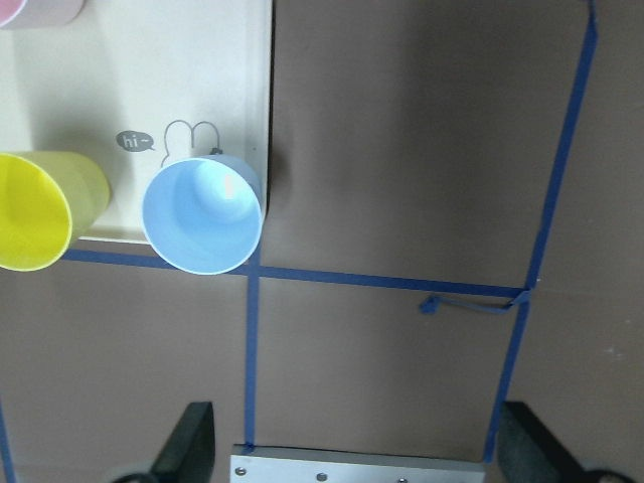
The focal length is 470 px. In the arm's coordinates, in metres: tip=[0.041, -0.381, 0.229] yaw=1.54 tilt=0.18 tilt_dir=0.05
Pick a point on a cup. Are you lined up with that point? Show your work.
Cup: pixel (45, 211)
Going straight down, the gripper lands at: (336, 229)
Offset right in the picture ≈ -0.218 m
Offset up in the picture ≈ 0.029 m
Picture right, in the arm's axes = (cos(yaw), sin(yaw)) = (cos(1.54), sin(1.54)) = (0.031, 1.000)
Picture up, in the arm's axes = (-sin(yaw), cos(yaw)) = (-1.000, 0.031)
Move = offset right × picture right + offset up × picture up = -0.218 × (0.031, 1.000) + 0.029 × (-1.000, 0.031) = (-0.036, -0.217) m
Goal = tip + move = (0.041, -0.381) + (-0.036, -0.217) = (0.005, -0.598) m
Distance to move = √((-0.036)² + (-0.217)²) = 0.220 m
Lined up (within 0.02 m)? 0.220 ≥ 0.02, so no
